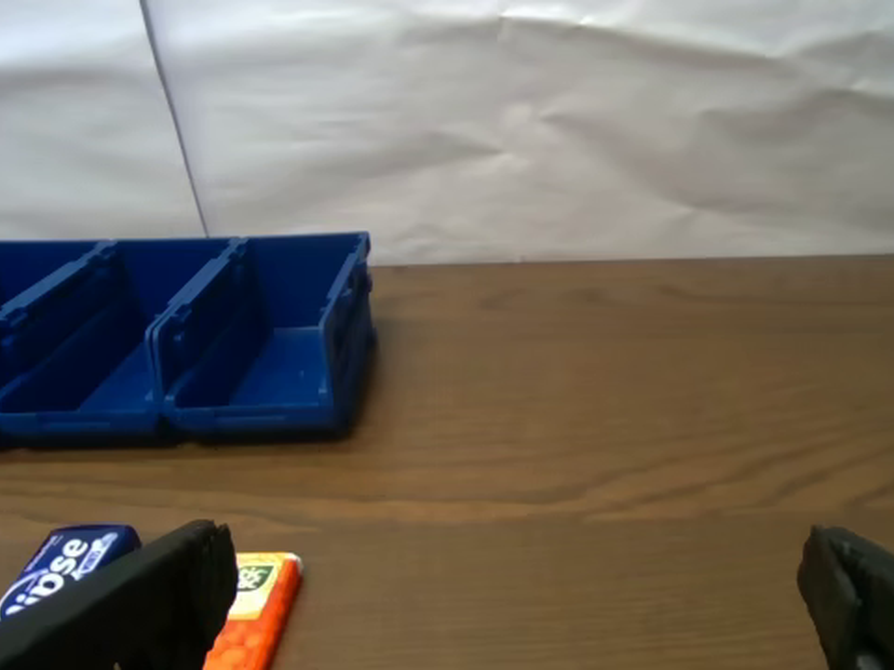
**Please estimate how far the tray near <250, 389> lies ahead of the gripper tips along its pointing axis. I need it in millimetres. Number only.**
280

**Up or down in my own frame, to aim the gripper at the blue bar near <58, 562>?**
down

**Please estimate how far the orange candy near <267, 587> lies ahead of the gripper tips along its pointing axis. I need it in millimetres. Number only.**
109

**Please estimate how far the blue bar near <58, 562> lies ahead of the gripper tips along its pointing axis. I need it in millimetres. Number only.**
105

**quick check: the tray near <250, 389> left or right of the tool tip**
left

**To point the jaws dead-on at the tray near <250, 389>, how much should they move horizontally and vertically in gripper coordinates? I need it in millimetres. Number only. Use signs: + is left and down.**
[196, 157]

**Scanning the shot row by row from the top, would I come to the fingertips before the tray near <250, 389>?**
no

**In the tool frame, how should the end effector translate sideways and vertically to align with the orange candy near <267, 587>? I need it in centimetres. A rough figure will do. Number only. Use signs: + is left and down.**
[12, 15]

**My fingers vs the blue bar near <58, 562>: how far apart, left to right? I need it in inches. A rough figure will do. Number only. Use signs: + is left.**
8

